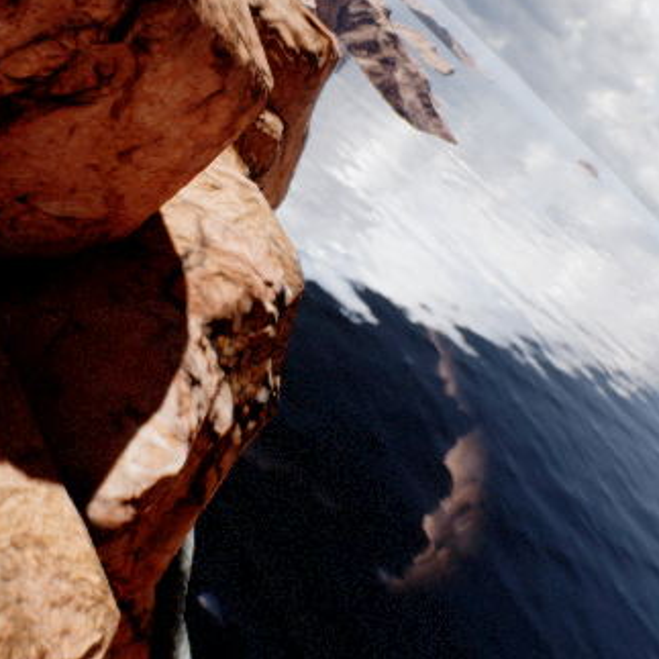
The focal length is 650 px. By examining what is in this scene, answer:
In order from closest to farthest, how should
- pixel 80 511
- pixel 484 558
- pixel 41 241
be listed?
pixel 80 511
pixel 41 241
pixel 484 558

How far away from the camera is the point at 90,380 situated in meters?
18.7

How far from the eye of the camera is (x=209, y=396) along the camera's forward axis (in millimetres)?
21137

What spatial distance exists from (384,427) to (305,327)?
1023 cm

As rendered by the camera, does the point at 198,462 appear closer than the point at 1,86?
No

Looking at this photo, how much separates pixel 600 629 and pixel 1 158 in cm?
6317

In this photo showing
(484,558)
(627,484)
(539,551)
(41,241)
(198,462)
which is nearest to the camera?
(41,241)

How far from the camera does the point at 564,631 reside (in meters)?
58.2

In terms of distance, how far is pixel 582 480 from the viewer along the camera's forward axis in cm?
8025

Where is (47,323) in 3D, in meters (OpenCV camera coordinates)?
(-8.26, -0.22, 18.36)

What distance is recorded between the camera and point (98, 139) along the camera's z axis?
52.1ft

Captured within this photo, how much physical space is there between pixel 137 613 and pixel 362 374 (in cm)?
3640

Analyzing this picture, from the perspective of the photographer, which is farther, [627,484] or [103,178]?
[627,484]

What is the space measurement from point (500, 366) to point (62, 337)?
2804 inches

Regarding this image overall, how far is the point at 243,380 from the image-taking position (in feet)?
77.3

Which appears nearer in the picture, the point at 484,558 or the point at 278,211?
the point at 484,558

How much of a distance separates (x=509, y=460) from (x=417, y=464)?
16.6 meters

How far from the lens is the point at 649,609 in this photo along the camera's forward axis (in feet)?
238

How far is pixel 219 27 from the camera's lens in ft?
52.4

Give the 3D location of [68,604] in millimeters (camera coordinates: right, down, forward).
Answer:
(-5609, 5697, 14323)

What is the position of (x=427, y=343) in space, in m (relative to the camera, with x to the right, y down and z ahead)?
(9.87, 0.85, 72.59)

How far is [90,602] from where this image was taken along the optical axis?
15124 millimetres

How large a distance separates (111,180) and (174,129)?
232cm
